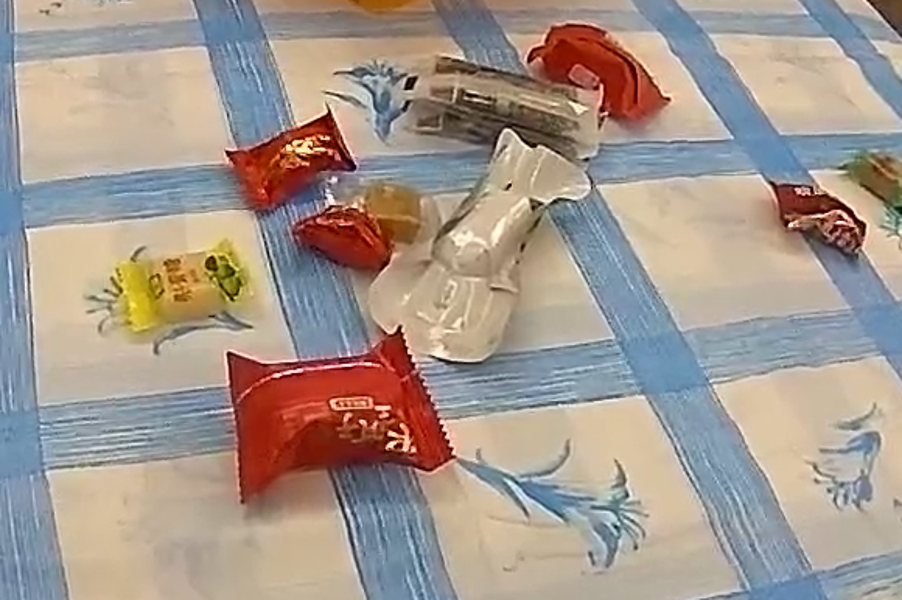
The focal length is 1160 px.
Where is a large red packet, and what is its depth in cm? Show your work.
Location: (330, 422)
Opposite edges: (233, 429), (430, 396)
Size in the image = sqrt((430 - 233)**2 + (429 - 396)**2) = 200 px
Physical size ~ 6.4 cm
Depth = focal length * physical size / size in the image = 1160 * 6.4 / 200 = 37.1 cm
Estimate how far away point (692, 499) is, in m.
0.395
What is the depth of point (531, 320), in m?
0.436
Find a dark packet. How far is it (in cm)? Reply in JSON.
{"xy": [498, 101], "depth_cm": 48.8}
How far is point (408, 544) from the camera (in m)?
0.364
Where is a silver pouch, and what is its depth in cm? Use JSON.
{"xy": [481, 252], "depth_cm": 42.5}
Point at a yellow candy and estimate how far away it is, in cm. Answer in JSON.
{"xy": [170, 288], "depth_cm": 40.2}
